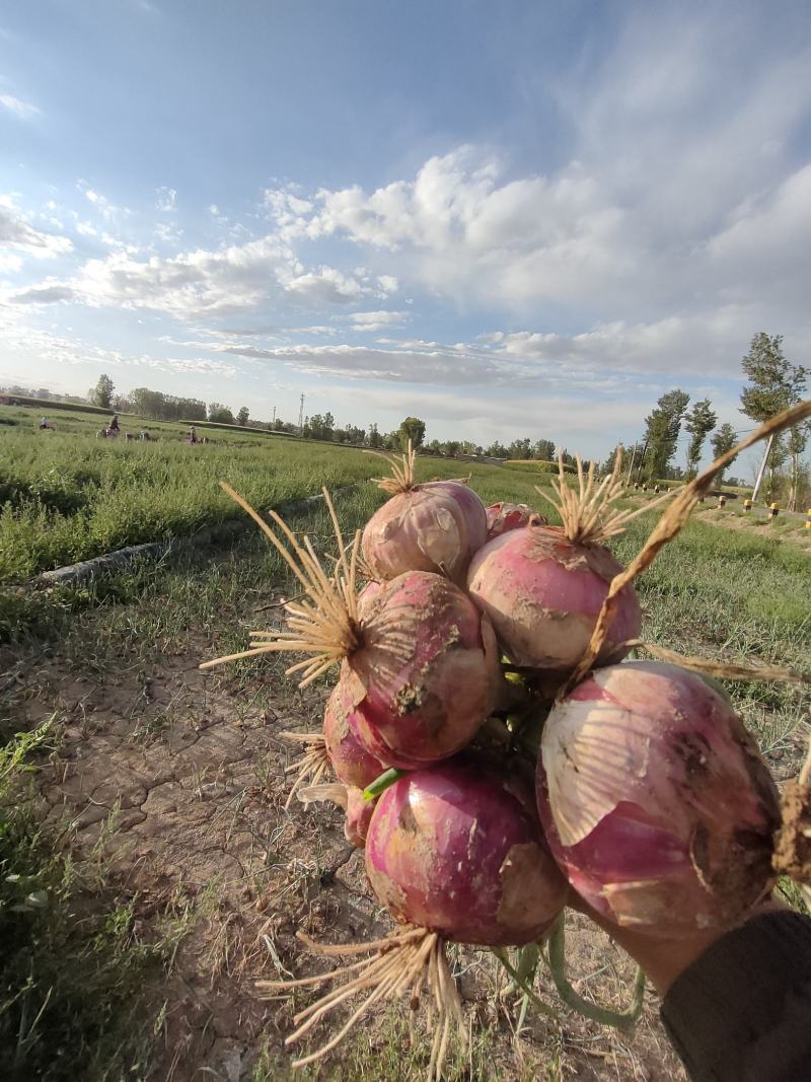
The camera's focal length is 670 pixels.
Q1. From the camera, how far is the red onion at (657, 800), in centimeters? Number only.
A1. 21.0

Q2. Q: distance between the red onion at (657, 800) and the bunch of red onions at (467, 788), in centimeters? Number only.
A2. 6.5

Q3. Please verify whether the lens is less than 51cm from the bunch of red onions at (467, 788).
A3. yep

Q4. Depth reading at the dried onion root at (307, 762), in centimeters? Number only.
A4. 33.8

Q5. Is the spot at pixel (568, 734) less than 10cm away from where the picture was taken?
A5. nope

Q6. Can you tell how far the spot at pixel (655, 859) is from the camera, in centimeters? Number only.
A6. 20.9

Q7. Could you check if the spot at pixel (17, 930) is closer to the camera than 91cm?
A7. yep

